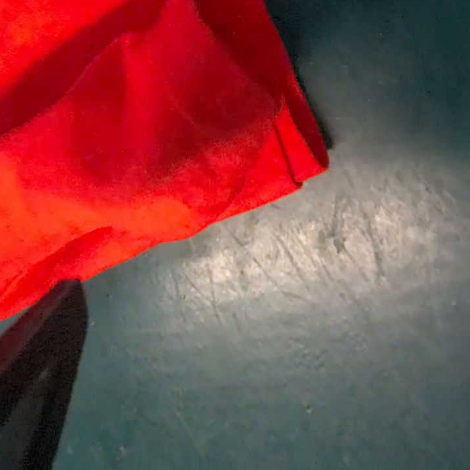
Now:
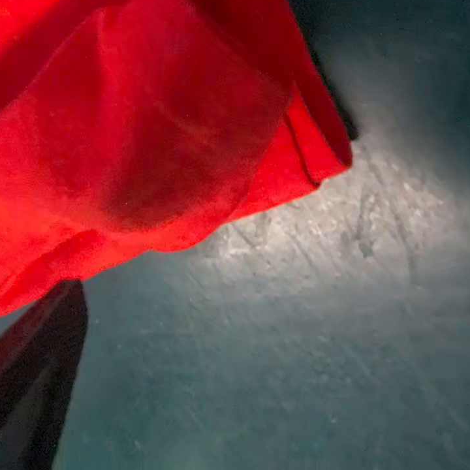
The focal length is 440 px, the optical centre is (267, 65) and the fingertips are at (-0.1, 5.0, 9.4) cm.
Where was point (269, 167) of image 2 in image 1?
[260, 168]
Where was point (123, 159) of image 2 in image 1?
[146, 154]
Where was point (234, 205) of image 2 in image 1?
[230, 200]
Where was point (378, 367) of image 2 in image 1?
[349, 356]
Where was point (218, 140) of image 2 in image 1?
[224, 139]
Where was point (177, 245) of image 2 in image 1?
[181, 235]
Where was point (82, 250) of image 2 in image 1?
[88, 250]
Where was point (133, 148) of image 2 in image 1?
[155, 144]
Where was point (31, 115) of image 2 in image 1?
[67, 117]
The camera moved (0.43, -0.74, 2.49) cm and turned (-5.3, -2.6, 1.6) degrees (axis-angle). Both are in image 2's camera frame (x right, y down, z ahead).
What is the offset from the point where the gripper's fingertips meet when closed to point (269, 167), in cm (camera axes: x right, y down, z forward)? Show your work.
Same point in image 1: (260, 168)
Lens distortion: small
Corrected for the turn = (260, 168) rotated by (5.3, 2.6, -1.6) degrees = (282, 126)
Disparity in y = 126 - 167 = -41 px
Pixels from centre = 126 - 65 = 61 px
Depth = (focal length · move down - pixels from centre · move ahead) / disparity = (440 · (-0.74) - 61 · 2.49) / (-41) = (-325.6 - 151.89) / (-41) = -477.49 / (-41) = 11.6 cm
Right of the camera ≈ 0.1 cm
Down from the camera ≈ 2.5 cm
From the fingertips = (right, down, depth) - fingertips = (0.1, 2.5, 11.6) - (-0.1, 5.0, 9.4) = (0.2, -2.5, 2.2) cm
Would closing now pinch that exact spot? no
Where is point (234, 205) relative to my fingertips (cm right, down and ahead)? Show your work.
Same point in image 1: (230, 200)
Lens distortion: small
Corrected for the turn = (230, 200) rotated by (5.3, 2.6, -1.6) degrees = (254, 157)
Disparity in y = 157 - 205 = -48 px
Pixels from centre = 157 - 65 = 92 px
Depth = (focal length · move down - pixels from centre · move ahead) / disparity = (440 · (-0.74) - 92 · 2.49) / (-48) = (-325.6 - 229.08) / (-48) = -554.68 / (-48) = 11.6 cm
Right of the camera ≈ -0.9 cm
Down from the camera ≈ 3.4 cm
From the fingertips = (right, down, depth) - fingertips = (-0.9, 3.4, 11.6) - (-0.1, 5.0, 9.4) = (-0.8, -1.6, 2.2) cm
Would closing now pinch that exact spot? no
